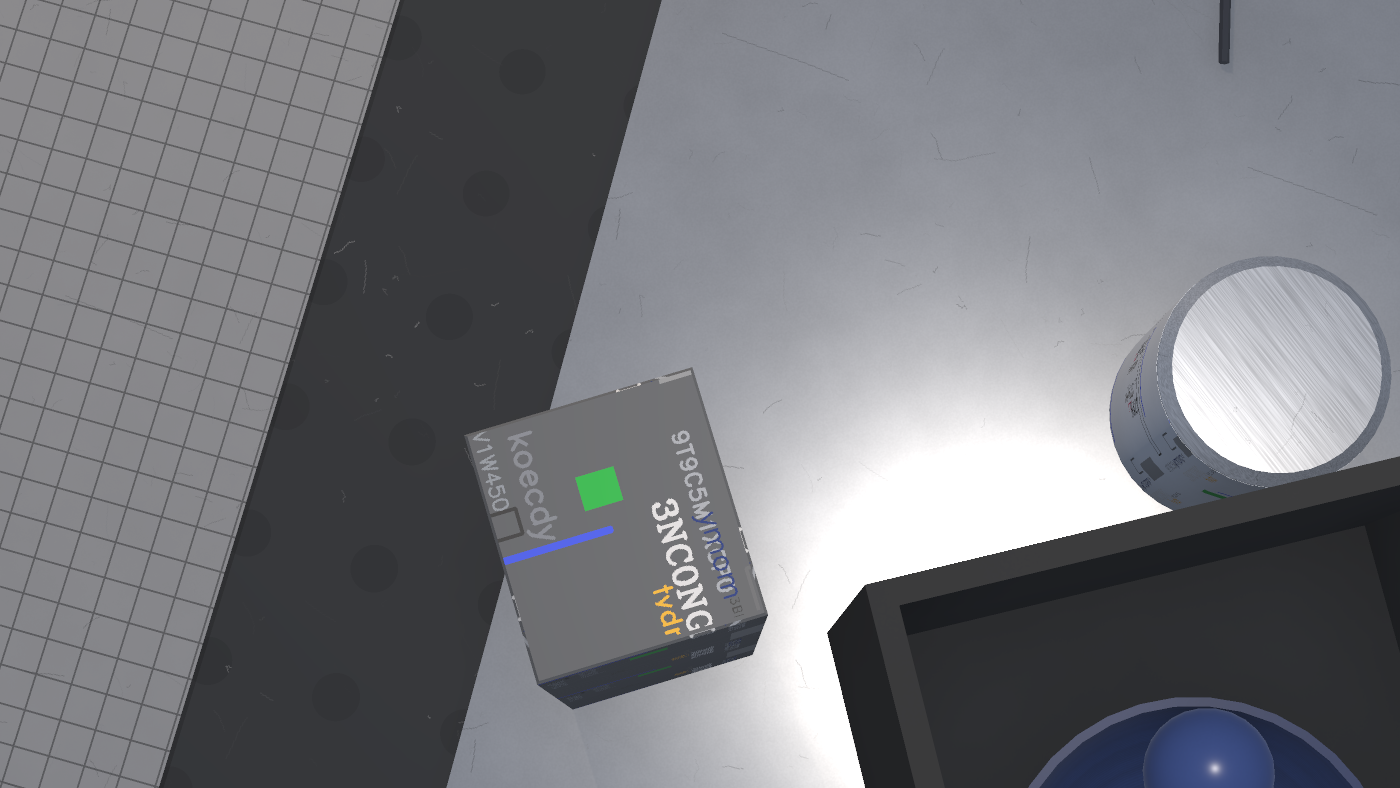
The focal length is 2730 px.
Pixel x=701, y=774 lies at roughly 0.950 meters from the camera.
The distance between the camera and pixel x=1342, y=708 comes out to 0.951 meters.
The distance between the camera and the can at x=1250, y=384 comes out to 0.859 meters.
